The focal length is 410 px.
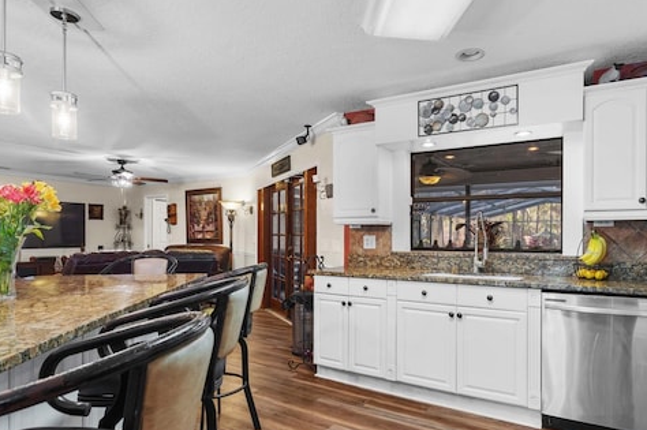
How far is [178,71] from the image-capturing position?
10.3 ft

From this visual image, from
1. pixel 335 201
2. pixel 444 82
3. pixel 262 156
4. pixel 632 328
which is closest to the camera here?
pixel 632 328

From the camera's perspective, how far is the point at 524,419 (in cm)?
241

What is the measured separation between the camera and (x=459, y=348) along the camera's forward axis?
263 centimetres

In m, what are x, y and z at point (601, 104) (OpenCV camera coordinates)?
(1.78, -0.71, 2.48)

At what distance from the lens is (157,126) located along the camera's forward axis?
4.75 metres

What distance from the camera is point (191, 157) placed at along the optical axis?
6472 millimetres

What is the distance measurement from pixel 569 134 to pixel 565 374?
1.68 m

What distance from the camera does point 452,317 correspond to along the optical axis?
267 cm

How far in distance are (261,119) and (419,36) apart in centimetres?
243

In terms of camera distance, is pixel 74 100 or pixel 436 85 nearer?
pixel 74 100

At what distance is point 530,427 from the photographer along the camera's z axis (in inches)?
93.0

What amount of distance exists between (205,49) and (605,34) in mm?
2430

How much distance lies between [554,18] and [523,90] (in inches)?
24.5

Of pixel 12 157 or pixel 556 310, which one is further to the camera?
pixel 12 157

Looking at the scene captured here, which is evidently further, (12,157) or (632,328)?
(12,157)

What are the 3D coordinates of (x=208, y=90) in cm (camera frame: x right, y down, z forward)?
(-93, -101, 353)

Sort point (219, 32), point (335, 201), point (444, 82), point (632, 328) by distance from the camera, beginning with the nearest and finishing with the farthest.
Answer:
point (632, 328) → point (219, 32) → point (444, 82) → point (335, 201)

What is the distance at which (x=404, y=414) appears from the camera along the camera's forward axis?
2618 mm

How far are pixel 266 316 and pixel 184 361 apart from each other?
5.17m

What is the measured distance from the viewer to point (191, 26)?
2.45 metres

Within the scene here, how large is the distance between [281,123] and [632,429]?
3.89m

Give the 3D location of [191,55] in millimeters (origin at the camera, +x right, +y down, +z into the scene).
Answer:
(-848, -1040, 2846)
